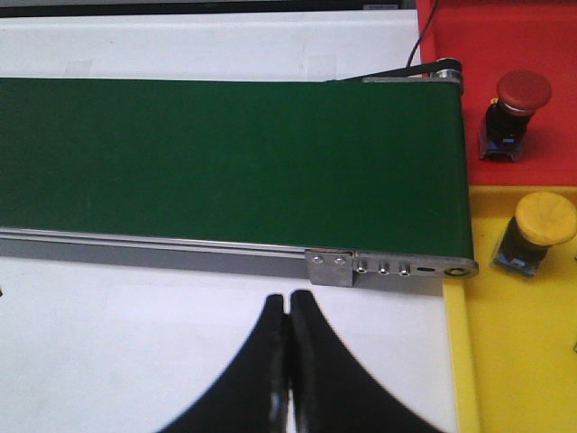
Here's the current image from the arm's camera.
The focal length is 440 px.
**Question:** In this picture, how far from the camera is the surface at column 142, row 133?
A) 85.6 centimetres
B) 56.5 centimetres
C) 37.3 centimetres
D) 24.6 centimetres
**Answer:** C)

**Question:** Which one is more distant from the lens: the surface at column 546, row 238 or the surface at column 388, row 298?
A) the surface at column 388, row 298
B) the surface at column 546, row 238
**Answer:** A)

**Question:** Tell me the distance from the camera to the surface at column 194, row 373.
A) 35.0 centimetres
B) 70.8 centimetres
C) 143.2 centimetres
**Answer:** A)

